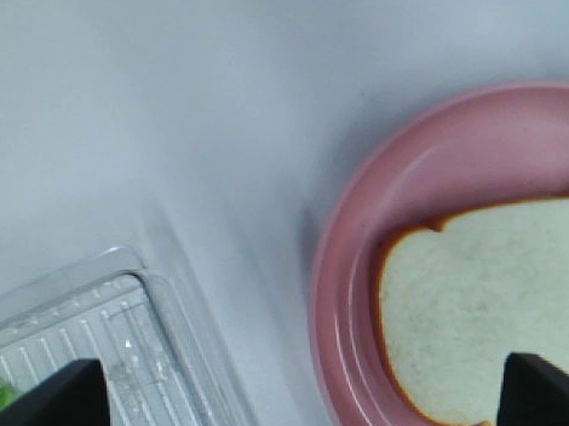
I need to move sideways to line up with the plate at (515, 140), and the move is 103 millimeters to the right.
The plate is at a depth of 284 millimeters.
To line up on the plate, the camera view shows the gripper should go up.
